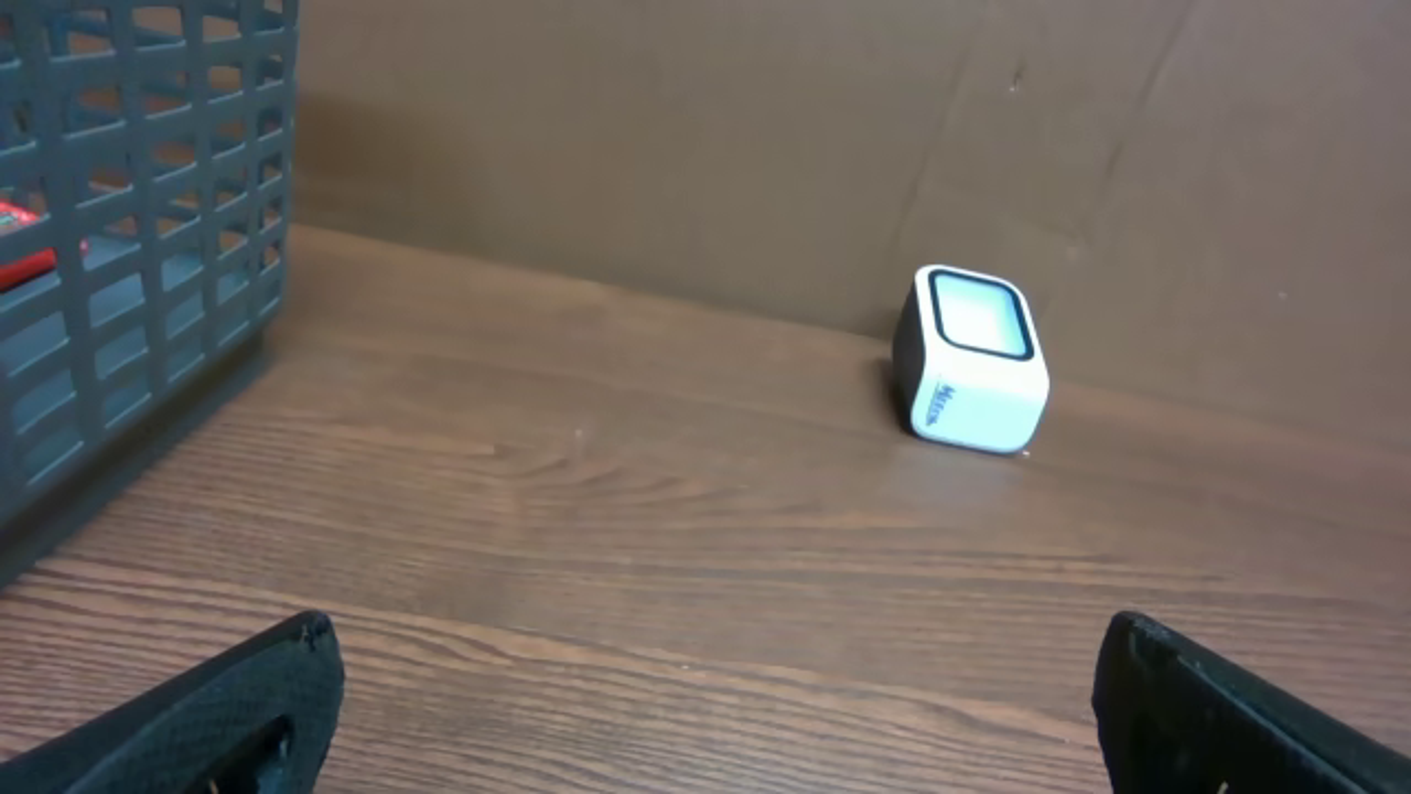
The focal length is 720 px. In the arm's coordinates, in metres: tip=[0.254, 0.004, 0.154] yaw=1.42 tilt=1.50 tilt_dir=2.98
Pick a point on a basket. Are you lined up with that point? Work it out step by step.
Basket: at (144, 84)
Where the gripper would land if lowered straight down: below the picture
Offset right in the picture ≈ -0.204 m
Offset up in the picture ≈ 0.204 m
Picture right, in the arm's axes = (cos(yaw), sin(yaw)) = (cos(1.42), sin(1.42)) = (0.150, 0.989)
Picture up, in the arm's axes = (-sin(yaw), cos(yaw)) = (-0.989, 0.150)
Move = offset right * picture right + offset up * picture up = -0.204 * (0.150, 0.989) + 0.204 * (-0.989, 0.150) = (-0.232, -0.171) m
Target = tip + move = (0.254, 0.004) + (-0.232, -0.171) = (0.022, -0.167) m
Distance to move = sqrt((-0.232)^2 + (-0.171)^2) = 0.288 m
Lined up (within 0.02 m)? 0.288 >= 0.02, so no
